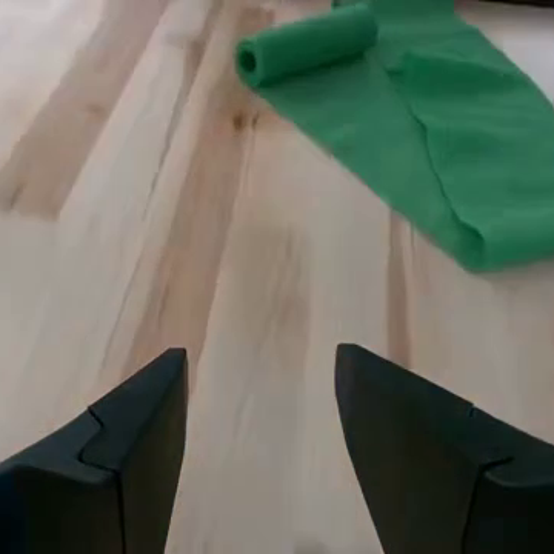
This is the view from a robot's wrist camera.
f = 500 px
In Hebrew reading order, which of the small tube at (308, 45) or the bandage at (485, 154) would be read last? The small tube.
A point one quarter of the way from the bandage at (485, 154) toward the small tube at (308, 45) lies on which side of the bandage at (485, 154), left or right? Left.
